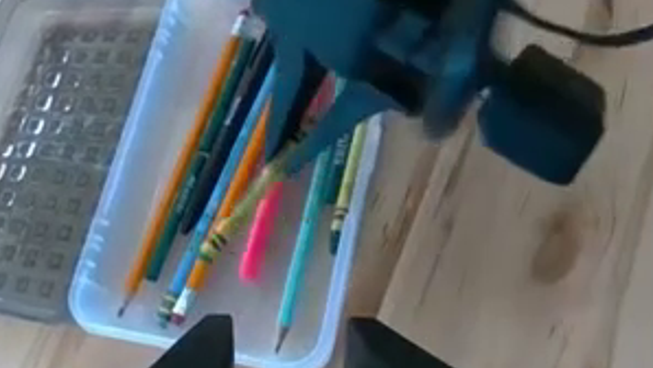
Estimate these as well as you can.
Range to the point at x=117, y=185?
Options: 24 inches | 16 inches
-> 16 inches
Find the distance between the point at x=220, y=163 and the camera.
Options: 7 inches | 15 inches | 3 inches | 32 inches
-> 15 inches
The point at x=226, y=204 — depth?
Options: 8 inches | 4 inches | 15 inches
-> 15 inches
